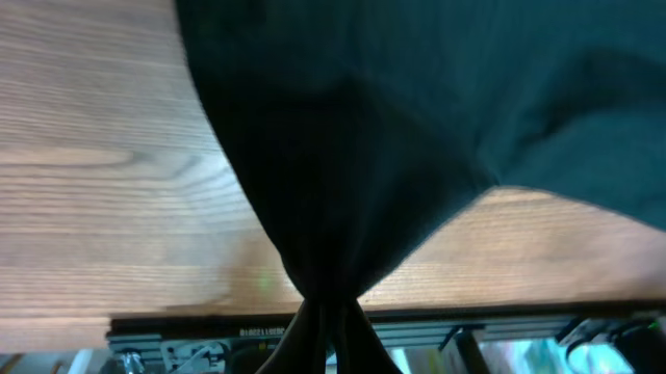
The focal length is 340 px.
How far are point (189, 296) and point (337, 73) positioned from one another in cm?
26.3

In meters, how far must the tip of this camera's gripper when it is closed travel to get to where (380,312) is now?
0.332

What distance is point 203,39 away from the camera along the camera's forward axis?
0.630 feet

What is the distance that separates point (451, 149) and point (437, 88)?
0.053 meters

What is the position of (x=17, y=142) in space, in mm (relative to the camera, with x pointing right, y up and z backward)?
(-204, 29, -215)

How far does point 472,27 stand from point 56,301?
41.6 centimetres

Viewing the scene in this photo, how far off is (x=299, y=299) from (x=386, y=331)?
4.65 inches

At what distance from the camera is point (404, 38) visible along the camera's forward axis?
0.206m

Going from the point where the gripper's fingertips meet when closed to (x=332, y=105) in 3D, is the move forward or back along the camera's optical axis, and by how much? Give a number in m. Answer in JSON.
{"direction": "forward", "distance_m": 0.126}

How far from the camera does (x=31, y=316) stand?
322 millimetres

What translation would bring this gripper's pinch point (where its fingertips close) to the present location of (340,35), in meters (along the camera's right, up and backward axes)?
(0.005, 0.124, -0.105)

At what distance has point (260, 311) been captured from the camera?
367mm

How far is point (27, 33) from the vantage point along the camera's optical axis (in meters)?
0.179

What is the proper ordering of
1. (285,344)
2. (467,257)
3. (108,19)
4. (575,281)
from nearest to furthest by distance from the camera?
(285,344) < (108,19) < (467,257) < (575,281)

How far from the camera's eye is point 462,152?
0.266m

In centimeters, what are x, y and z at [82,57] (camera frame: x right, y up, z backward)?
(-14.3, 7.4, -19.0)

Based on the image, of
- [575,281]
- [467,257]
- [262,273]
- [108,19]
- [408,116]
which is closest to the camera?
[108,19]

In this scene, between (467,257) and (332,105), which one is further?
(467,257)

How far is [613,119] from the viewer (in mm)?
258

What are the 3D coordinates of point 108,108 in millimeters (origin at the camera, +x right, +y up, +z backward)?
(-141, 50, -209)

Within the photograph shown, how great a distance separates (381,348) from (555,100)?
0.257m

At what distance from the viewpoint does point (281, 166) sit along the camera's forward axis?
22.8 centimetres

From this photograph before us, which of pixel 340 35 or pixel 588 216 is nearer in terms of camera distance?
pixel 340 35

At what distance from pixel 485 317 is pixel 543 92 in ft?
0.973

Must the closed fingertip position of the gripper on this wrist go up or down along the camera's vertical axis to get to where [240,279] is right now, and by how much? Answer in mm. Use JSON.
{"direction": "down", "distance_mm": 56}

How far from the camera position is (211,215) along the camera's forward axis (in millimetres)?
274
